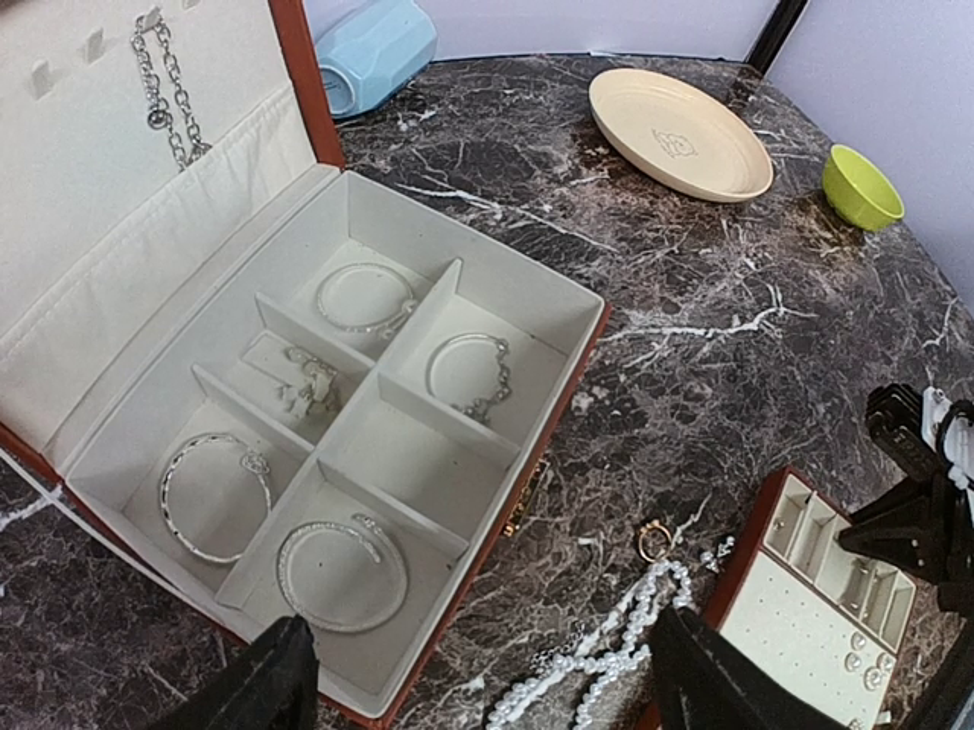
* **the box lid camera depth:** 7.1 inches
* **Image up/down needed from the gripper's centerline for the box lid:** Up
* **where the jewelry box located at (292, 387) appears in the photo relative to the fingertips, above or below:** Above
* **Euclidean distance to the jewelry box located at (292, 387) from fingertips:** 8.1 inches
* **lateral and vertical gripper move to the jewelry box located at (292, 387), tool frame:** 3.9 inches to the left, 1.2 inches down
